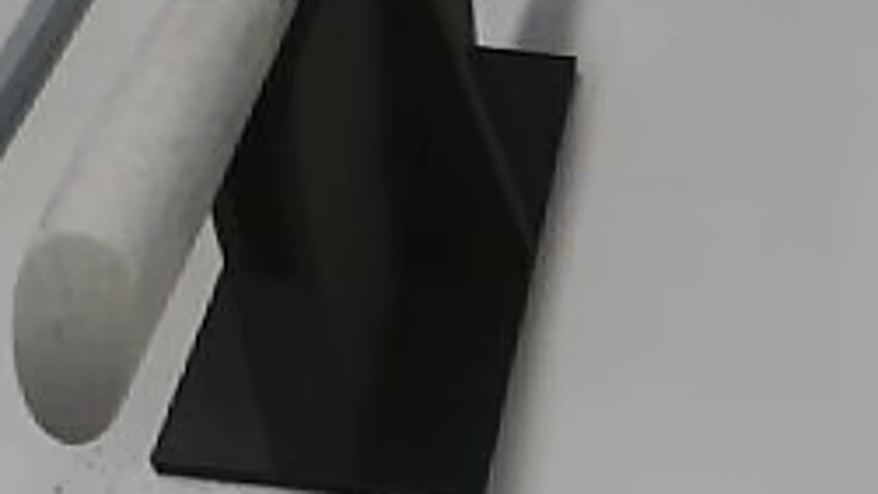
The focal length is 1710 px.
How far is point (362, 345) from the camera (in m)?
0.389
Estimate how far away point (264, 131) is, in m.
0.318
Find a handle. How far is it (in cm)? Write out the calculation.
Location: (117, 239)
Edge pixels: (105, 106), (226, 161)
Span in pixels = √((226 - 105)² + (161 - 106)²) = 133 px
Physical span ≈ 2.0 cm
Depth = focal length · physical span / span in pixels = 1710 · 2.0 / 133 = 25.7 cm
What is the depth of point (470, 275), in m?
0.439
